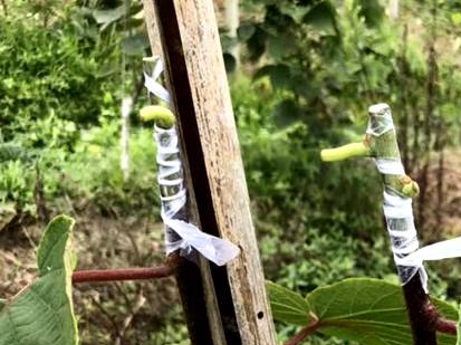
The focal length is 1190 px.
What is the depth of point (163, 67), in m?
0.659
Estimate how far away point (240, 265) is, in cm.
68.4
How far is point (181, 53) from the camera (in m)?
0.653
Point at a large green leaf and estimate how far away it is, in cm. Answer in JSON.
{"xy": [361, 316], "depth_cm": 79.0}
